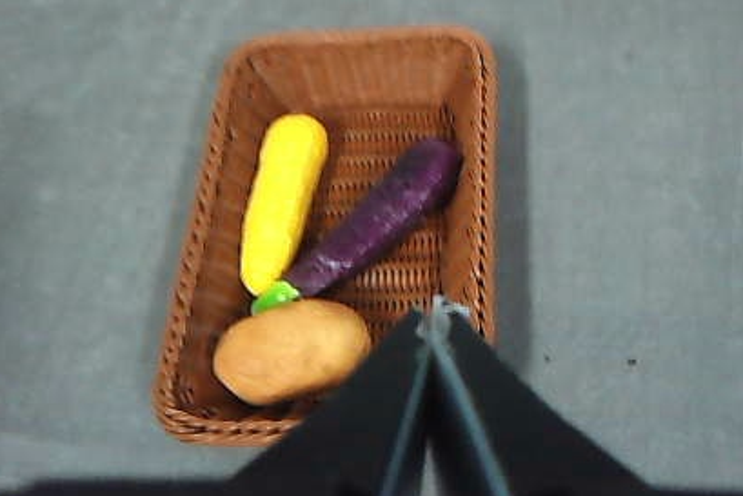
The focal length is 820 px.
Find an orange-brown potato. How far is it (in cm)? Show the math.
Pixel: (293, 353)
Edge pixels: (213, 374), (365, 327)
Size in pixels = sqrt((365 - 213)^2 + (374 - 327)^2) = 159 px
Actual size: about 9.0 cm
Distance from the camera = focal length * actual size / size in pixels = 820 * 9.0 / 159 = 46.4 cm
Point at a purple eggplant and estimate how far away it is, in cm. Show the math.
Pixel: (375, 222)
Edge pixels: (305, 294), (453, 149)
Size in pixels = sqrt((453 - 305)^2 + (294 - 149)^2) = 207 px
Actual size: about 13.5 cm
Distance from the camera = focal length * actual size / size in pixels = 820 * 13.5 / 207 = 53.5 cm
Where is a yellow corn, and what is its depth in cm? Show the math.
Pixel: (286, 200)
Edge pixels: (252, 293), (304, 115)
Size in pixels = sqrt((304 - 252)^2 + (293 - 115)^2) = 185 px
Actual size: about 12.7 cm
Distance from the camera = focal length * actual size / size in pixels = 820 * 12.7 / 185 = 56.3 cm
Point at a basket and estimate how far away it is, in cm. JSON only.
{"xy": [464, 126], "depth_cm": 56.9}
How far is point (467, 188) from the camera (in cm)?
52.9
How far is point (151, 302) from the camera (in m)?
0.561
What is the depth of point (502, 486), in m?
0.079
